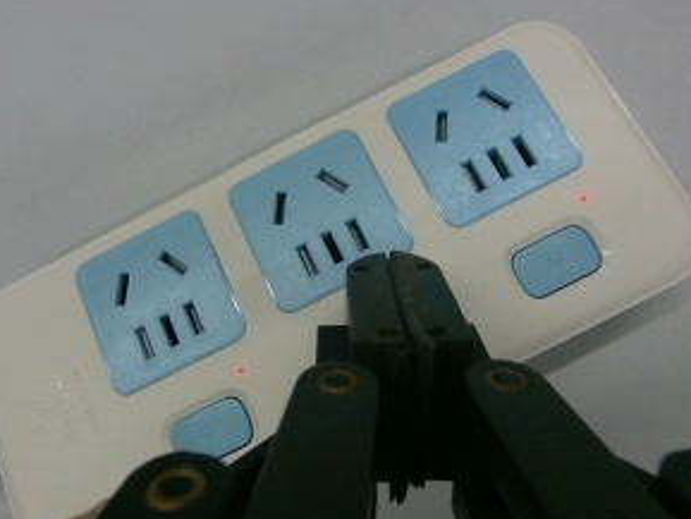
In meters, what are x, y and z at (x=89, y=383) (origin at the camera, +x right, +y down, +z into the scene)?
(-0.059, 0.029, 0.120)

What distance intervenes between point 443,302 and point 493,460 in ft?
0.090

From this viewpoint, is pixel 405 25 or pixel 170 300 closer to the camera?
pixel 170 300

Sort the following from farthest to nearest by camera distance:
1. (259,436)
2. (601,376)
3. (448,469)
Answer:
(601,376), (259,436), (448,469)

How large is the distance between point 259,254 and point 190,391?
1.35 inches

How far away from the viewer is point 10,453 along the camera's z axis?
0.390 ft

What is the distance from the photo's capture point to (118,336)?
12.1 cm

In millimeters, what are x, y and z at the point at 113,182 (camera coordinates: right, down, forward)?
(-73, -24, 163)

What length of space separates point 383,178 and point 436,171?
1.2cm

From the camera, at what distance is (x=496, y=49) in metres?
0.125

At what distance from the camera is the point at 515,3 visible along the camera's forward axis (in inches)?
6.28

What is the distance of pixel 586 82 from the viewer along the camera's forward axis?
0.120m

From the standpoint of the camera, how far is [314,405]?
0.065 meters

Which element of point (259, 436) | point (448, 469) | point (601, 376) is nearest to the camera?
point (448, 469)

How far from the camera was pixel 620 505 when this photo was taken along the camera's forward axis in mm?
49

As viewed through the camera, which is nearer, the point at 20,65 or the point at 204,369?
the point at 204,369

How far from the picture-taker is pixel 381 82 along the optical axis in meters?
0.159

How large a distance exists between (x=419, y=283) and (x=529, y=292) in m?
0.036

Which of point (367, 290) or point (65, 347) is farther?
point (65, 347)

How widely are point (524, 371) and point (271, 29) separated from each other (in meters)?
0.141

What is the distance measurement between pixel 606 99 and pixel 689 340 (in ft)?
0.215

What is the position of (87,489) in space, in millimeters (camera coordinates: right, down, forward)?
(-57, 51, 115)

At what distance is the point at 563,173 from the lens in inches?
4.54
